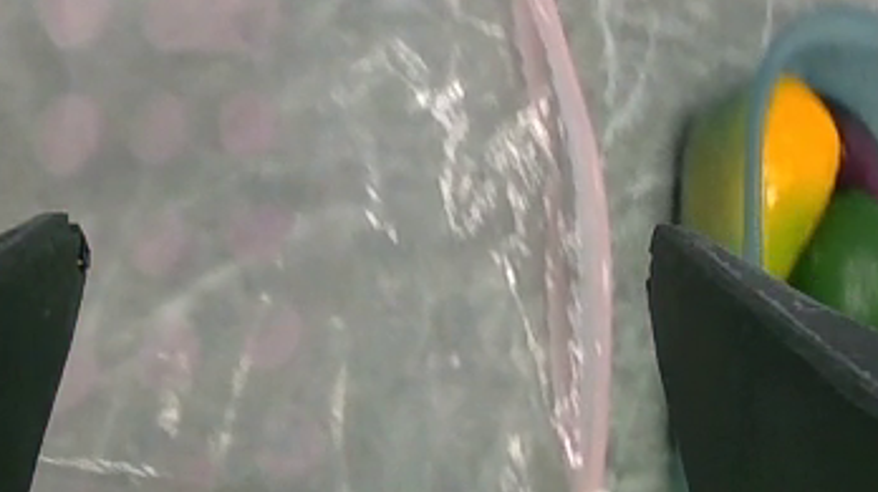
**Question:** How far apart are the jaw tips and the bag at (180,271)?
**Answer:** 8.9 inches.

